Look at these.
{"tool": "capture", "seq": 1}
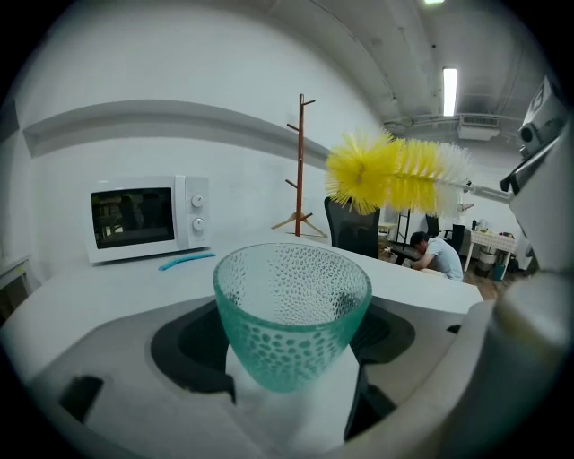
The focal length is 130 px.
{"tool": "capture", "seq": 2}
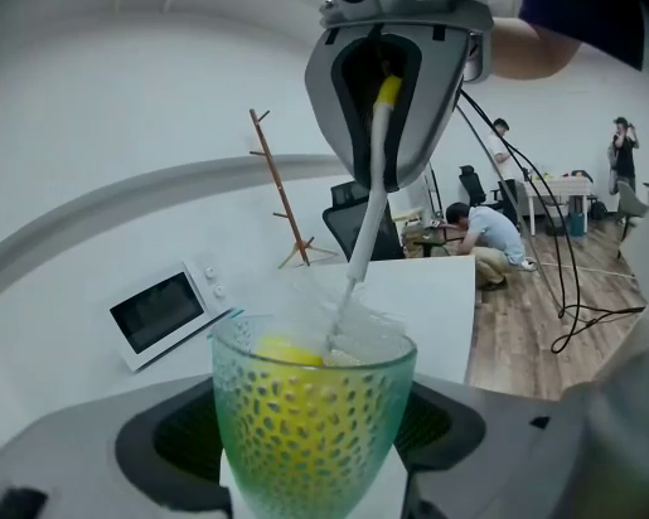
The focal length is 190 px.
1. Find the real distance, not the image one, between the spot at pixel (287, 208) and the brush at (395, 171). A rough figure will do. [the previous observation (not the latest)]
106 centimeters
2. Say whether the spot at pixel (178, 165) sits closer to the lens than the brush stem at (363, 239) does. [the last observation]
no
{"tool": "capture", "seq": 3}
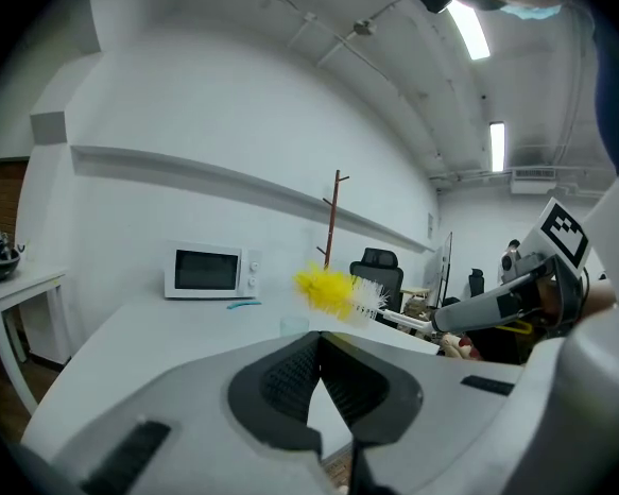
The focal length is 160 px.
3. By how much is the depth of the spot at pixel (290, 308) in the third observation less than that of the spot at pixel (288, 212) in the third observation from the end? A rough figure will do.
42 centimeters
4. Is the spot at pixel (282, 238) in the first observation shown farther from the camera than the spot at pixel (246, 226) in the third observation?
no
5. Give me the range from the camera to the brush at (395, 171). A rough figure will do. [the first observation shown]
8 centimeters
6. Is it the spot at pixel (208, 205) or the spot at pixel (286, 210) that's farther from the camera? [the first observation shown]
the spot at pixel (286, 210)
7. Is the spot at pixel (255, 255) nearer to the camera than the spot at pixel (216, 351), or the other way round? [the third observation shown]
the spot at pixel (216, 351)
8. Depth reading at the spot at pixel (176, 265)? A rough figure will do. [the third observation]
54 centimeters
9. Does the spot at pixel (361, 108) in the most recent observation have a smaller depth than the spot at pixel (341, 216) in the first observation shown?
no
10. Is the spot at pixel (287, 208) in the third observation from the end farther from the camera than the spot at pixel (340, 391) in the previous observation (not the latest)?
yes
